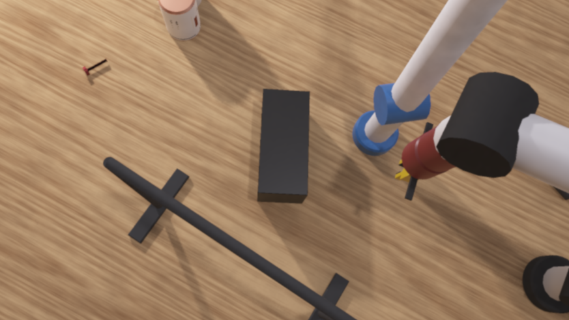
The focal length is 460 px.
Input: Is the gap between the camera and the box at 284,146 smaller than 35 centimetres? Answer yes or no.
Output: no
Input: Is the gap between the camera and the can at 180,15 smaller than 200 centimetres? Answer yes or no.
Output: yes
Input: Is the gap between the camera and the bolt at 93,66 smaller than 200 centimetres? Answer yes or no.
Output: yes
